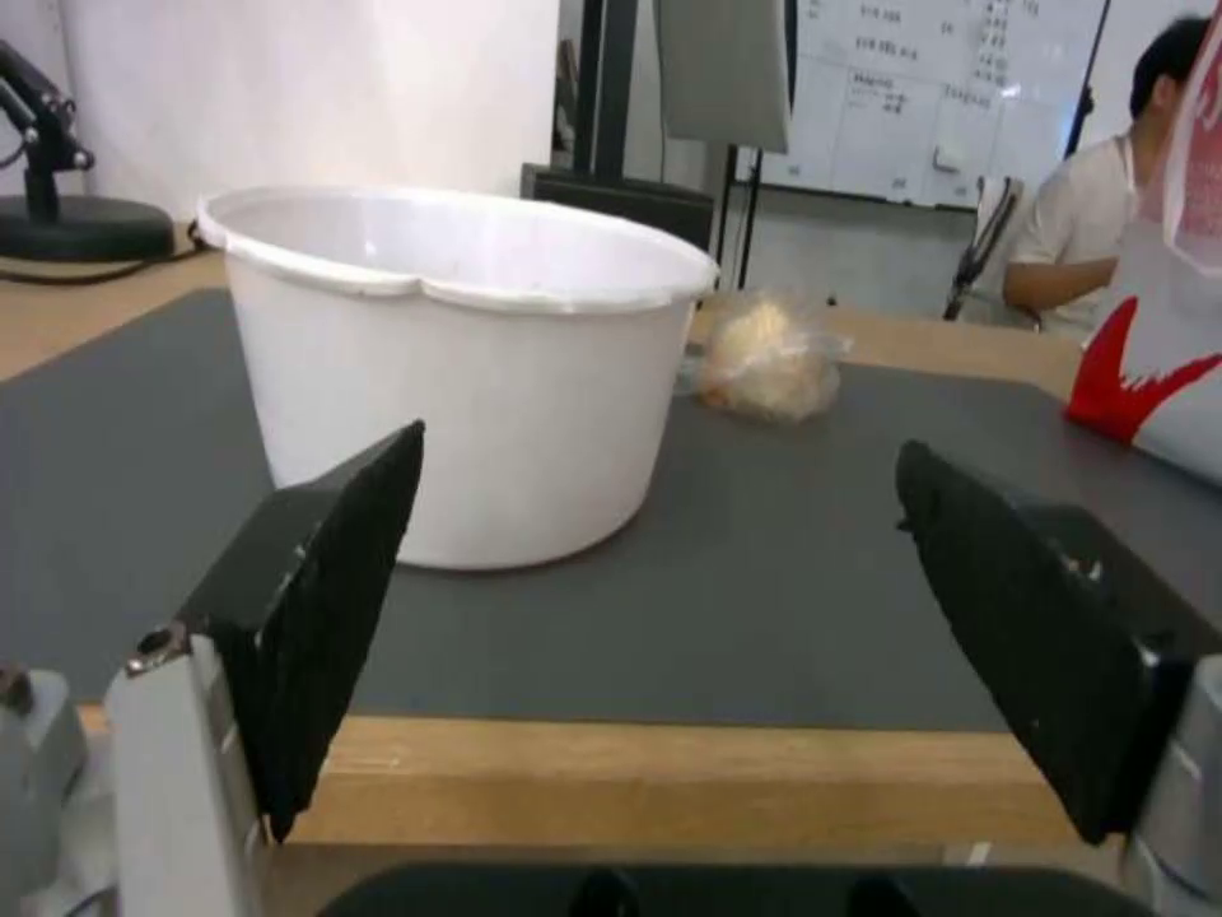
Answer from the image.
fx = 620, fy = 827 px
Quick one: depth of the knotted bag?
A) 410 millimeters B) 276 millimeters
A)

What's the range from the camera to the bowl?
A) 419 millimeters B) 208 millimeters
B)

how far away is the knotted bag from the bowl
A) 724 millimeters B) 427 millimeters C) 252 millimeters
C)

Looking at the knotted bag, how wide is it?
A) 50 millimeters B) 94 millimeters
B)

